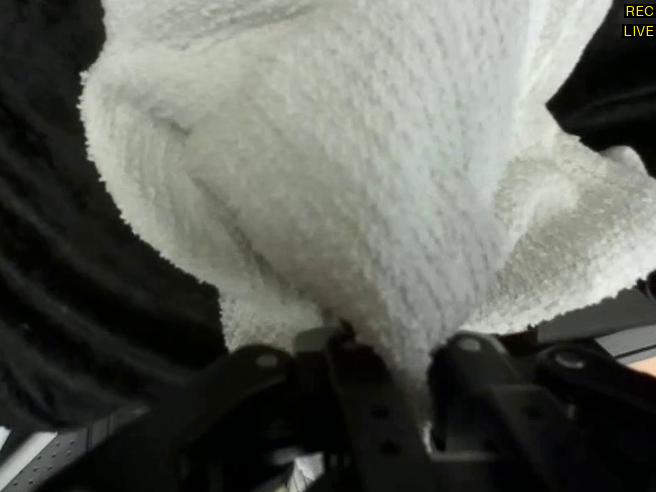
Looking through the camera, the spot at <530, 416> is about 10 cm away.
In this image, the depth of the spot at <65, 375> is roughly 23 cm.
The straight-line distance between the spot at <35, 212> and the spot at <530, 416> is 18 cm.
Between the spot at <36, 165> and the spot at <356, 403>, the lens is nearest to the spot at <356, 403>.
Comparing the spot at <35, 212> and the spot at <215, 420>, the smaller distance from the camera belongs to the spot at <215, 420>.
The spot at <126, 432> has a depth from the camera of 10 cm.
